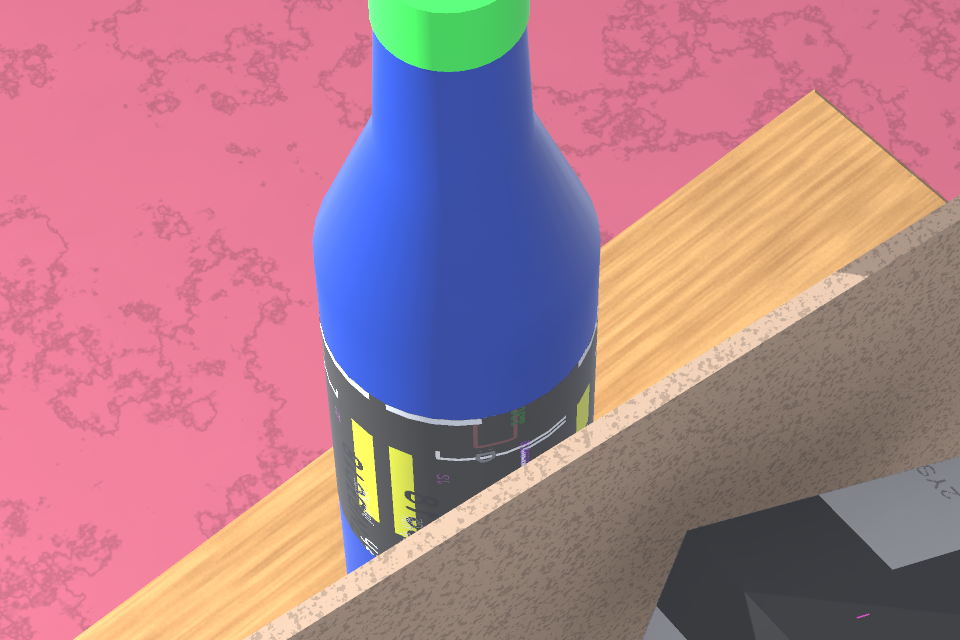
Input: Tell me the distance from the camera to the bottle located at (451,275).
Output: 57.0cm
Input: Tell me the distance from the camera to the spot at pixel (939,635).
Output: 54.6cm
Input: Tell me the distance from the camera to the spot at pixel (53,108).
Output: 197.8cm
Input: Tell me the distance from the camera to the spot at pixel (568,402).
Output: 61.8cm
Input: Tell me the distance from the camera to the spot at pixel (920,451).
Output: 64.2cm
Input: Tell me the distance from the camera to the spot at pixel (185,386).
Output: 185.5cm
